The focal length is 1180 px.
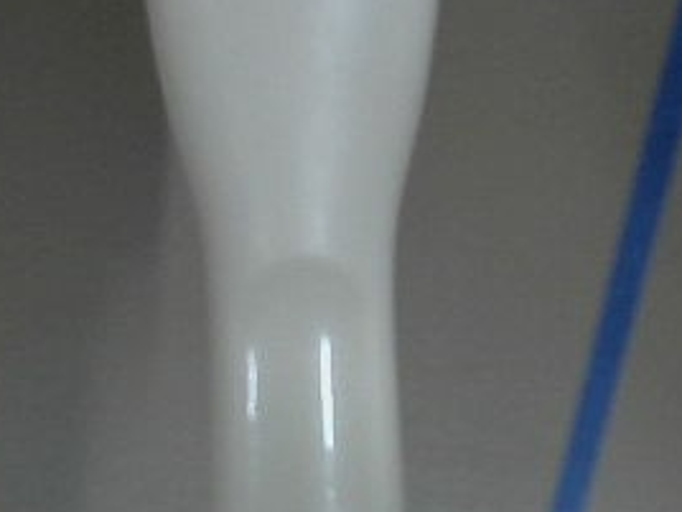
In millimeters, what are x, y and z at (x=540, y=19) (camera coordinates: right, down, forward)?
(51, -61, 309)

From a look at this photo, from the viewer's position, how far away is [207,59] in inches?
4.92

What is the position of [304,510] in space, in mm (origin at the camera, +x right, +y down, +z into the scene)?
(-4, 27, 126)

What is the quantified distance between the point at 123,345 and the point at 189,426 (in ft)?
0.105

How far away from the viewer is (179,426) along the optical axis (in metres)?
0.338

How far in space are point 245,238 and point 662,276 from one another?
23.6 centimetres

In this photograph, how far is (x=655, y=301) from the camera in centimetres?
34.3

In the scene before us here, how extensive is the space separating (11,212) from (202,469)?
95mm

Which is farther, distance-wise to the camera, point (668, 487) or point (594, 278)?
point (668, 487)

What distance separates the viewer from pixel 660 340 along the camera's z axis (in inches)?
13.69

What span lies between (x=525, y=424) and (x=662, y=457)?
0.043 m

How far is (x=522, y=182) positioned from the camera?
0.325 metres

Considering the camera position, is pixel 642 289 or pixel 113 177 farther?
pixel 642 289

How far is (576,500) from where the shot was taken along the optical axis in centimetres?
36.4

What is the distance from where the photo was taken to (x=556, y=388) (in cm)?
35.0

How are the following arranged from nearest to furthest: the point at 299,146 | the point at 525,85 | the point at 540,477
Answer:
the point at 299,146 → the point at 525,85 → the point at 540,477

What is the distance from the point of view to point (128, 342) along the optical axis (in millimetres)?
326

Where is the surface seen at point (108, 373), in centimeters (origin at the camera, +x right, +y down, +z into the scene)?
(-6.6, 3.3, 32.9)

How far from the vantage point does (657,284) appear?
1.120 feet

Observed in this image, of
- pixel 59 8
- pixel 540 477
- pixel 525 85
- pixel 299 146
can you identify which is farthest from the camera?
pixel 540 477

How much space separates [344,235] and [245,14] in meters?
0.026

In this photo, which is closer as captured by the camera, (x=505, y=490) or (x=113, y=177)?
(x=113, y=177)
